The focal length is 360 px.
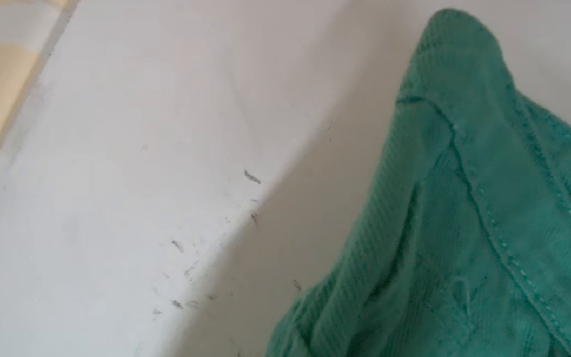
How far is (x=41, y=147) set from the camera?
312mm

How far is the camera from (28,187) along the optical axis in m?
0.318

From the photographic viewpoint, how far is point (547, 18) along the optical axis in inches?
6.23

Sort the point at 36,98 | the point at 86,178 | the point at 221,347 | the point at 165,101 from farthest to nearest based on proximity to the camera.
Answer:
the point at 36,98 → the point at 86,178 → the point at 165,101 → the point at 221,347

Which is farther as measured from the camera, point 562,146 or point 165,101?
point 165,101

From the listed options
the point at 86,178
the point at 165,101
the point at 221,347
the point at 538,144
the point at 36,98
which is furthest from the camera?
the point at 36,98

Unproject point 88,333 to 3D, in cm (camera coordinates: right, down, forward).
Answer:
(-15.0, 11.2, 27.6)

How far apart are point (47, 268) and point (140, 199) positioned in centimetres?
11.6

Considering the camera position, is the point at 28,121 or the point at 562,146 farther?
the point at 28,121

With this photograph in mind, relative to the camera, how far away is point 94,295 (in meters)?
0.275

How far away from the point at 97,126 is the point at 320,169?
18.2cm

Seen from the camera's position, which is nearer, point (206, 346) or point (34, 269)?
point (206, 346)

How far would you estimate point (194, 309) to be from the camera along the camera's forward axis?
23.3 centimetres

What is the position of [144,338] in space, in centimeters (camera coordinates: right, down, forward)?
(-9.8, 10.6, 25.1)

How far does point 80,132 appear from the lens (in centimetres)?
29.2

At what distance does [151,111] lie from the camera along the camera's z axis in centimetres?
25.9

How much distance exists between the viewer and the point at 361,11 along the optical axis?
7.72 inches

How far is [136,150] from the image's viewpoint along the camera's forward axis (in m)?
0.263

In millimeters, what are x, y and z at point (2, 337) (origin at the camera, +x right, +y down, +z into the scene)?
(-250, 134, 325)

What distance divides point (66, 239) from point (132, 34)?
15.5cm

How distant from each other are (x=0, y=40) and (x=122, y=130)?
0.465 feet

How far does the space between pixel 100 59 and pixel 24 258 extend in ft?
0.560

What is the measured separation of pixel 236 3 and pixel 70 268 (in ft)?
0.728
